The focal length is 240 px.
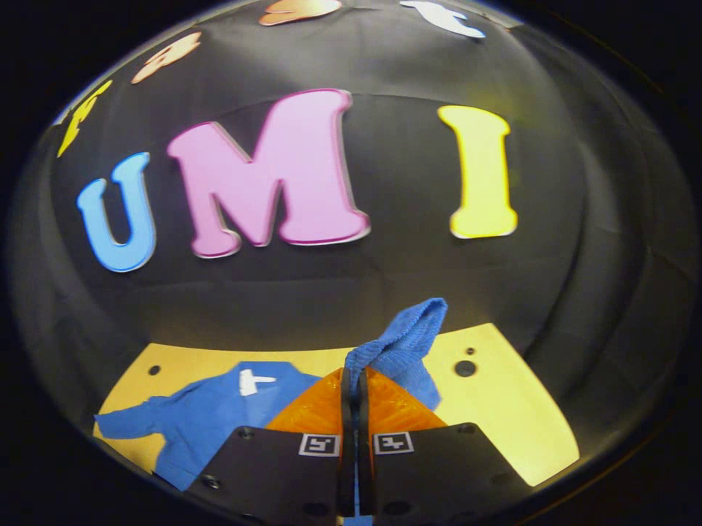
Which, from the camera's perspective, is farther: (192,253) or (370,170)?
(192,253)

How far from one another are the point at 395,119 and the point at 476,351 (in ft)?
1.902

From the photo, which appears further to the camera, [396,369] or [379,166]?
[379,166]

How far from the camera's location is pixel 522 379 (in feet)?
1.105

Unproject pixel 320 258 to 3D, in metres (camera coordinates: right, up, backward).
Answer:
(-0.057, 0.009, -0.437)

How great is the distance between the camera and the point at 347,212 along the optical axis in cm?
39.4

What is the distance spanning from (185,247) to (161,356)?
0.485m

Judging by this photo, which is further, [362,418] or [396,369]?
[396,369]

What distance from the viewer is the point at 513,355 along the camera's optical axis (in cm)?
41.6

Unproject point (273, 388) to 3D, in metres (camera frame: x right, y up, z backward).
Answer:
(-0.171, -0.312, -0.429)

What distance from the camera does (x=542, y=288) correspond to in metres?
0.516

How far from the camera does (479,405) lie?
31.3 cm

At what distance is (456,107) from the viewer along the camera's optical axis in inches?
12.24

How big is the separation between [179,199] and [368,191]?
1.228ft

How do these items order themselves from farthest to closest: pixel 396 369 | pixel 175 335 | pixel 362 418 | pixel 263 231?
pixel 175 335 > pixel 263 231 > pixel 396 369 > pixel 362 418

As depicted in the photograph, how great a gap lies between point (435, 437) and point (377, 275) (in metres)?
0.409

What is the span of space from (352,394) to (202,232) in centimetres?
44.6

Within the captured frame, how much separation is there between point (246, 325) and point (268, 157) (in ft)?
1.422

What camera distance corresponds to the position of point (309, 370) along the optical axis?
1.612 feet

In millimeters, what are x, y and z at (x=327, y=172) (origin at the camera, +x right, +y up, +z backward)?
(-39, 169, -359)

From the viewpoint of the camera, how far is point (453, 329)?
1.823ft

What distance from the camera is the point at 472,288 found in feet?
1.620

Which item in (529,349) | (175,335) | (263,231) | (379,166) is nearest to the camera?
(379,166)
